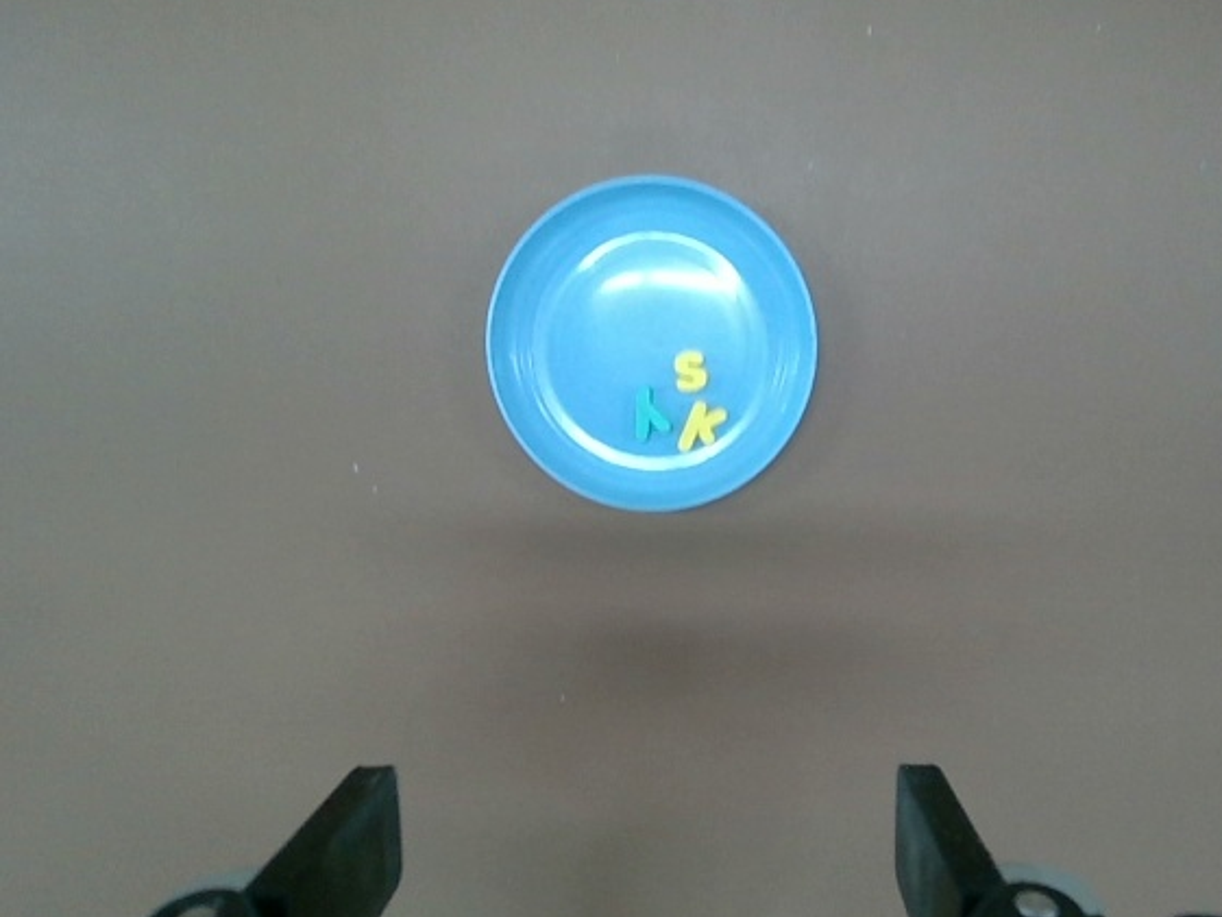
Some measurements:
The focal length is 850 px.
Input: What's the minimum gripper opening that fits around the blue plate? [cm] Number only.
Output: 19.6
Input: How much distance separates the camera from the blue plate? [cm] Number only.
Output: 51.8
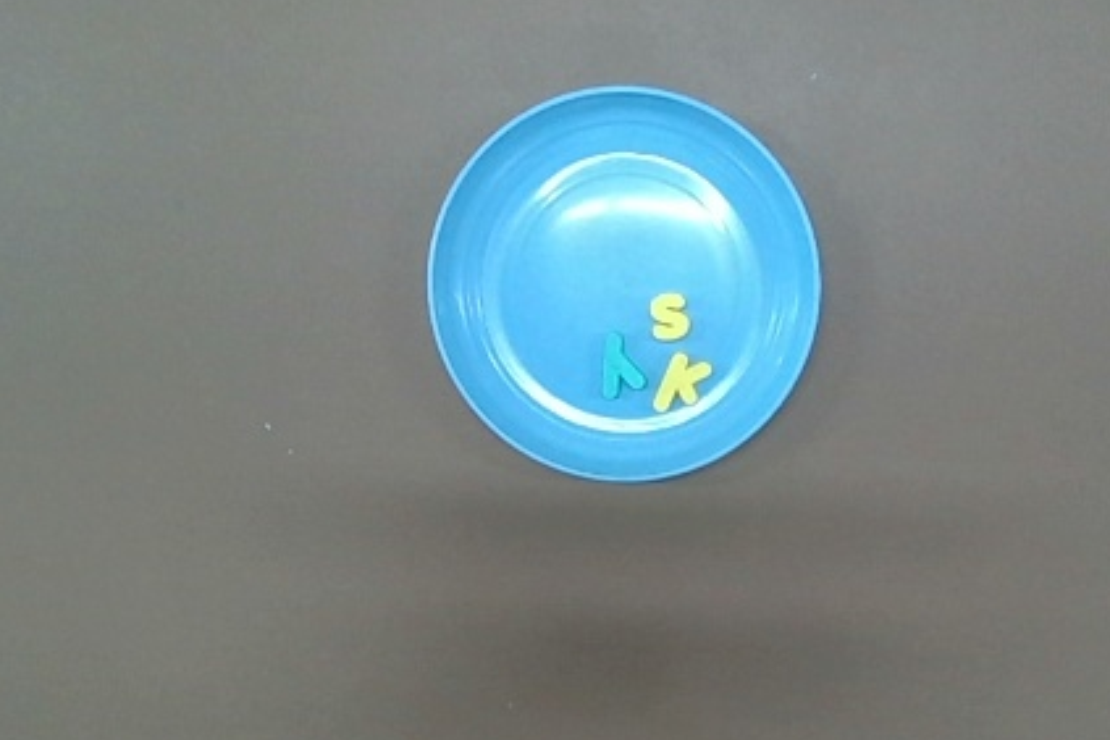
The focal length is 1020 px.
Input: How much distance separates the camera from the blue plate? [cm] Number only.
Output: 52.7
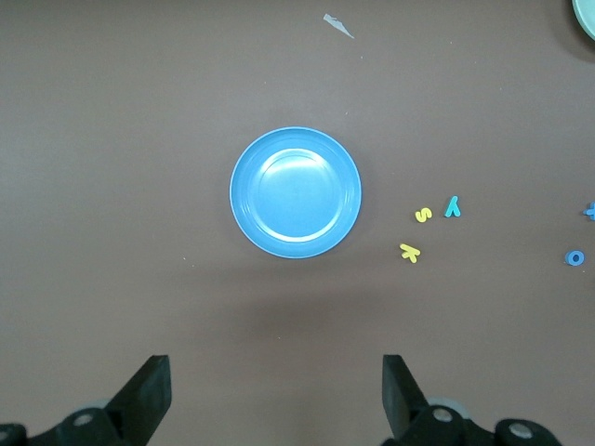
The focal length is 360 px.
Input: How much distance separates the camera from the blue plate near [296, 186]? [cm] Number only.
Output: 55.8
